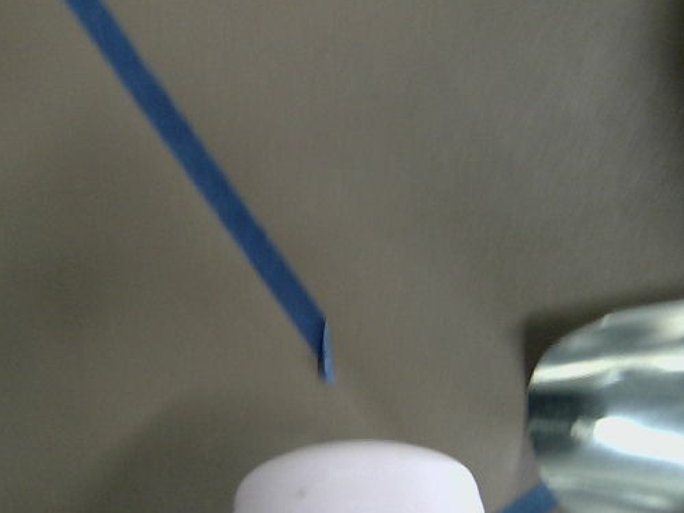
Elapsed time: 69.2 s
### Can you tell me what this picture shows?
It shows a slightly blurry close view of a plain brownish-grey surface with a strip that looks like tape, a smooth rounded pale object at the bottom edge and a shiny metallic object at the lower right.

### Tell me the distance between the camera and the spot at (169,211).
Its depth is about 0.199 metres.

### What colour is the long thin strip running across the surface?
The strip is blue.

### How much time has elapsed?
69.2 seconds

